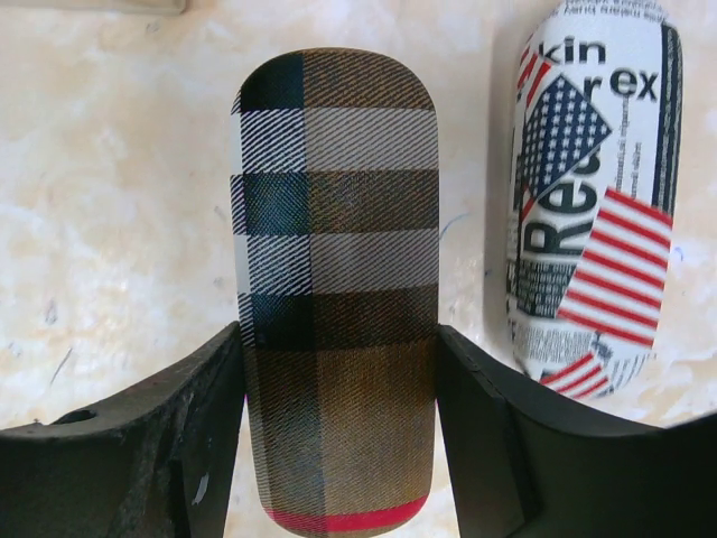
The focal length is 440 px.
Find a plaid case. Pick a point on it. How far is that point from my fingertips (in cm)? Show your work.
Where the fingertips would meet: pixel (347, 332), depth ≈ 14.9 cm
Plaid case: pixel (334, 135), depth ≈ 11.4 cm
Ahead = object depth − fingertip depth = 11.4 − 14.9 = -3.5 cm
Right of the fingertips ≈ -0.3 cm
Down from the fingertips ≈ -5.6 cm
Distance = √(ahead² + right² + down²) = √((-3.5)² + (-0.3)² + (-5.6)²) = 6.6 cm
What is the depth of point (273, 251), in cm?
11.9
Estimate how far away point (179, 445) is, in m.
0.083
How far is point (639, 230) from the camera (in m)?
0.165
